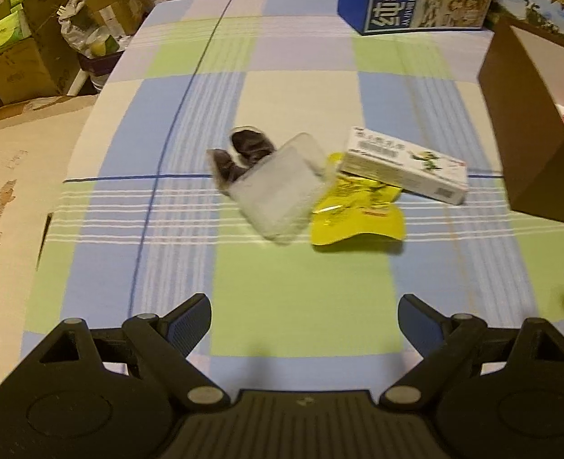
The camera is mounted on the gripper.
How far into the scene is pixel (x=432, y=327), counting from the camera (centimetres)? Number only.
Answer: 10.1
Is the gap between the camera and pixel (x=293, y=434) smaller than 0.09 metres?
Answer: Yes.
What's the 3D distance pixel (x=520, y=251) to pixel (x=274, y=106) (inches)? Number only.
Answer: 12.4
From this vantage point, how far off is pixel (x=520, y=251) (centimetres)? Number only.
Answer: 27.6
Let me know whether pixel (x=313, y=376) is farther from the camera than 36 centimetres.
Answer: No.
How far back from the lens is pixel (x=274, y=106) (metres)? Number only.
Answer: 0.374
